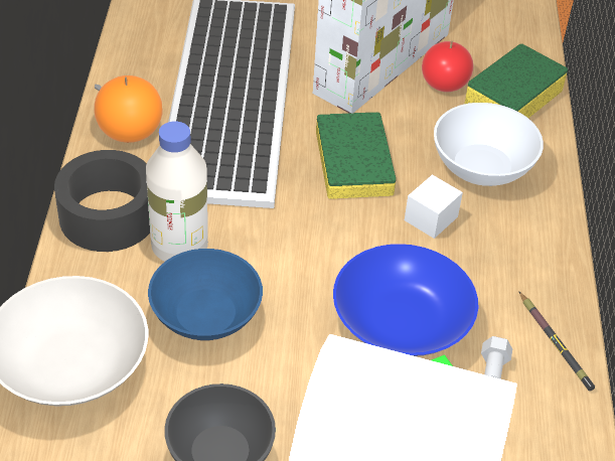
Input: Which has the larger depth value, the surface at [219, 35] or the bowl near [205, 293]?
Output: the surface at [219, 35]
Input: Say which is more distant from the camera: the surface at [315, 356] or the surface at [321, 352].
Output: the surface at [315, 356]
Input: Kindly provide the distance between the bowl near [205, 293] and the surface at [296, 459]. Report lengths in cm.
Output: about 52.1 centimeters
